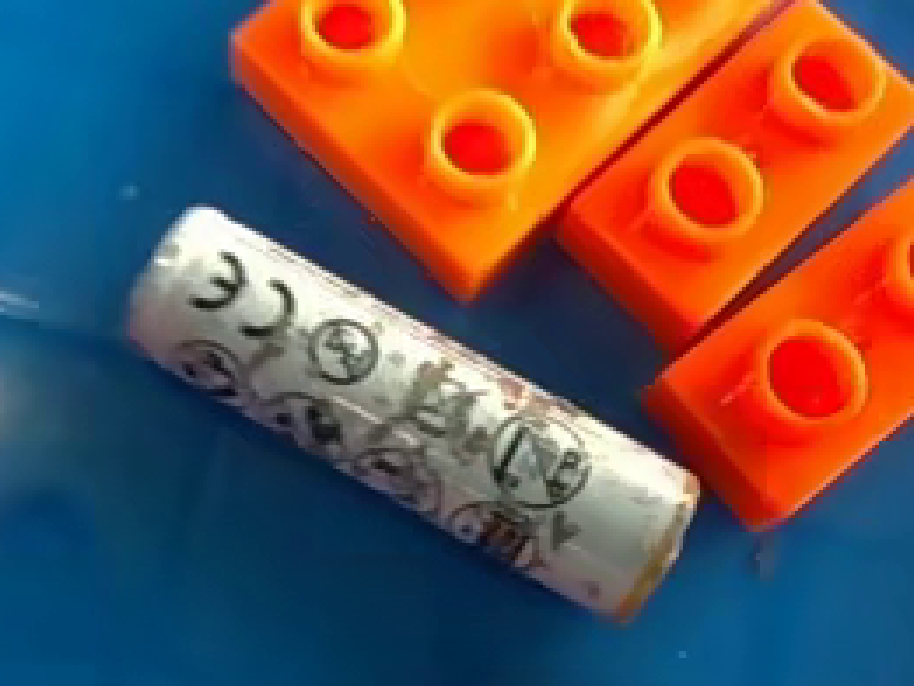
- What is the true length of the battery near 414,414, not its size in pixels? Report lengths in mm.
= 50
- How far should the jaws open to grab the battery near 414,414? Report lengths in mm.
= 15
